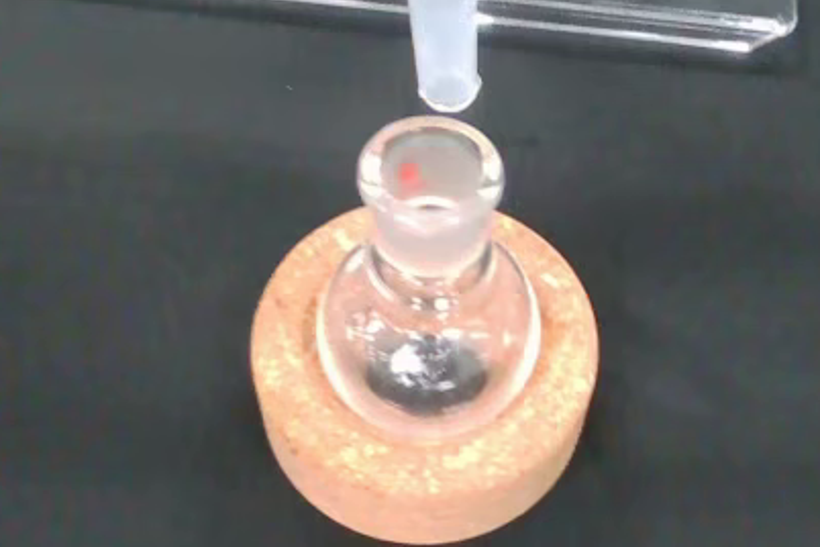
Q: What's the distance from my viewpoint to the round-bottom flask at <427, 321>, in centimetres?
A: Somewhere near 25.6 cm.
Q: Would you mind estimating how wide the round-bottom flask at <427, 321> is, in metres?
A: My estimate is 0.042 m.
